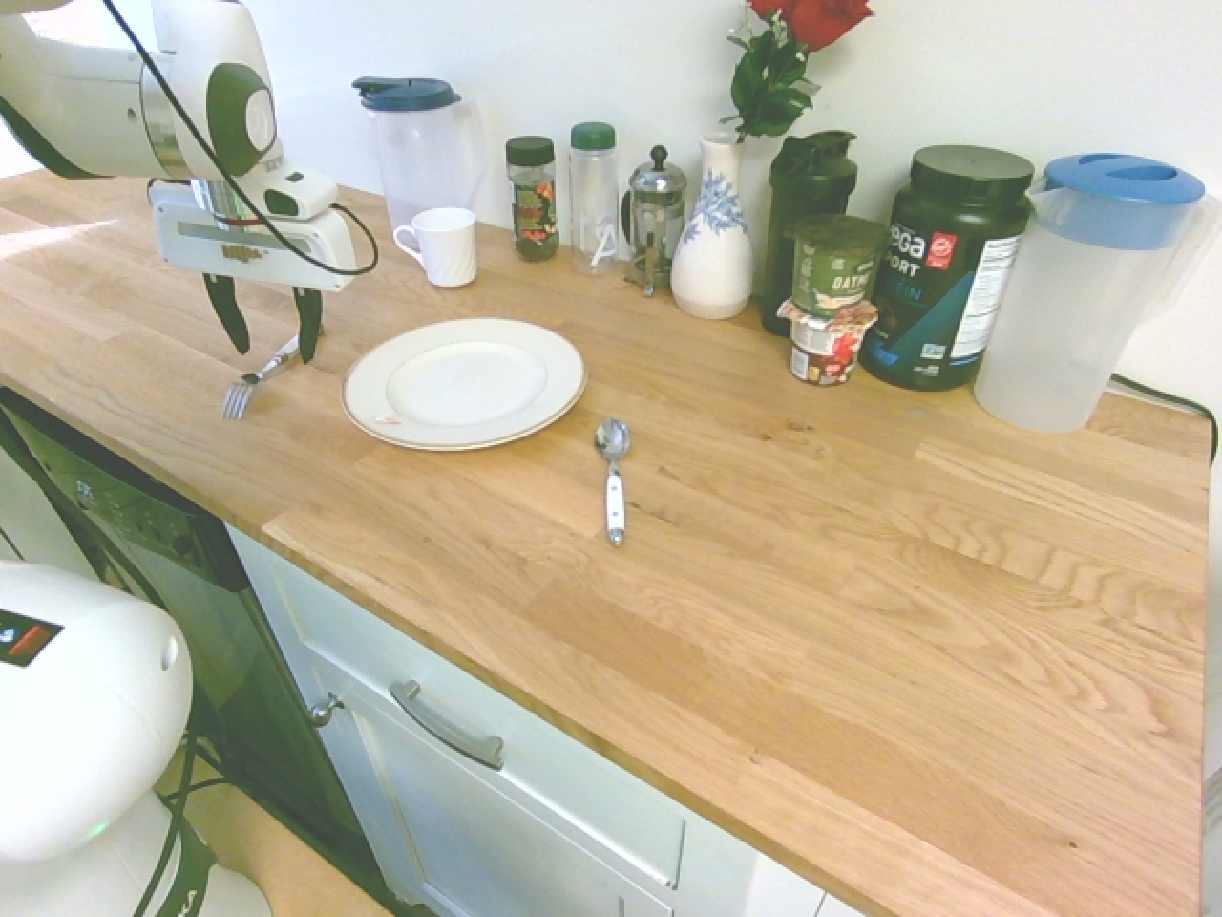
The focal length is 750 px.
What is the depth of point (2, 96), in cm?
53.2
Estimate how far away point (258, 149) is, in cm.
62.5
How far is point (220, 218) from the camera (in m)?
0.728
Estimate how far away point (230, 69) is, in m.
0.594
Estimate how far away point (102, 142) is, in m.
0.579
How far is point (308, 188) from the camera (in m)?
0.719
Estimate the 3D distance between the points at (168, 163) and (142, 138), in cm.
2.4
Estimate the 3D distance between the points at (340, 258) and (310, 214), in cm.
5.4
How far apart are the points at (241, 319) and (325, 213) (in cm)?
18.3
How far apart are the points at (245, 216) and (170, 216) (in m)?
0.089
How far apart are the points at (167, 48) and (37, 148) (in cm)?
12.5
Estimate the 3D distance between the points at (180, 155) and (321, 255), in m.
0.162
